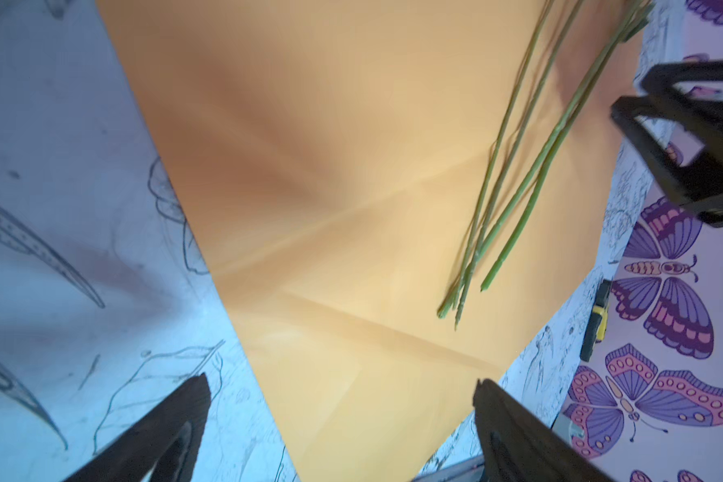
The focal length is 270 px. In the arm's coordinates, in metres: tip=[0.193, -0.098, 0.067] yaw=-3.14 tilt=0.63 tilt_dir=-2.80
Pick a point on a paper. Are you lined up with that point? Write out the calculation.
Paper: pixel (323, 112)
Where the gripper would land if lowered straight down: (271, 317)
Gap right in the image ≈ 0.031 m
Gap up in the image ≈ 0.094 m
Image right, in the arm's axes = (cos(yaw), sin(yaw)) = (cos(-3.14), sin(-3.14)) = (-1.000, -0.002)
Image up, in the arm's axes = (-sin(yaw), cos(yaw)) = (0.002, -1.000)
Move = gap right · image right + gap up · image up = 0.031 · (-1.000, -0.002) + 0.094 · (0.002, -1.000) = (-0.031, -0.094) m
Goal = tip + move = (0.193, -0.098) + (-0.031, -0.094) = (0.162, -0.192) m
Distance to move = √((-0.031)² + (-0.094)²) = 0.099 m
Lined up (within 0.02 m)? 0.099 ≥ 0.02, so no
